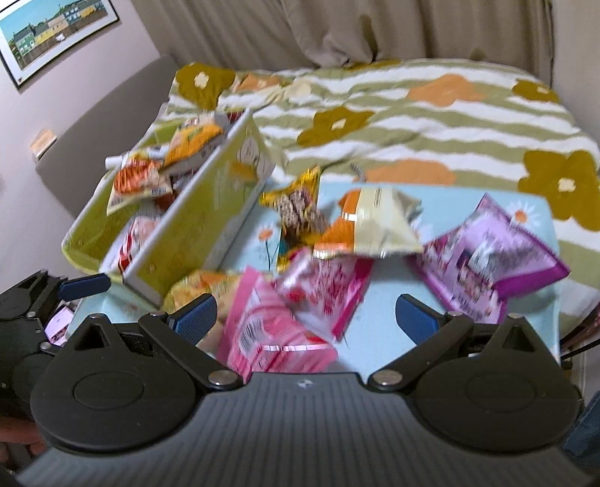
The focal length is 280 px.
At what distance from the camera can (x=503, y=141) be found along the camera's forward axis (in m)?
0.562

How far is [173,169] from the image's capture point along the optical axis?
0.346m

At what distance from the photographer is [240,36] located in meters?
1.222

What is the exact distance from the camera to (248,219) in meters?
0.405

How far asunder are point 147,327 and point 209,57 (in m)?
1.742

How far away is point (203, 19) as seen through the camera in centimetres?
114.1

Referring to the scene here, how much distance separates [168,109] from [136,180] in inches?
42.98

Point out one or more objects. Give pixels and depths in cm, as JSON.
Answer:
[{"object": "purple pack", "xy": [498, 255], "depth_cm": 17.8}, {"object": "green-striped flowered quilt", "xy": [412, 112], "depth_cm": 72.1}, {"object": "orange-and-cream pack", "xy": [375, 225], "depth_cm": 25.0}, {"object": "pink pack", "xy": [277, 329], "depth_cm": 20.9}, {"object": "green fabric box", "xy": [195, 221], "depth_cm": 30.1}, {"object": "gold pack", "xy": [296, 209], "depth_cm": 30.4}]

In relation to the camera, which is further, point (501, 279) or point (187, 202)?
point (187, 202)

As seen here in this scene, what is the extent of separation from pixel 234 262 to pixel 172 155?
0.555 ft

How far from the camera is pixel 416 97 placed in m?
0.783

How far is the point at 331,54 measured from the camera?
1094 millimetres

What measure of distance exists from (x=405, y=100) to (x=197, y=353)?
93.4 centimetres

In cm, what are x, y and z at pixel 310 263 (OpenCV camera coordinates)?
(0.6, 3.0, 26.7)

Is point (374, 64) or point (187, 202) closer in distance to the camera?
point (187, 202)

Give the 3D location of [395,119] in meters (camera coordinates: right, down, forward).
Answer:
(0.258, -0.319, 0.717)

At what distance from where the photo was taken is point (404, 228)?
0.242 m

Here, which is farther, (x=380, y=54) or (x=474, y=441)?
(x=380, y=54)
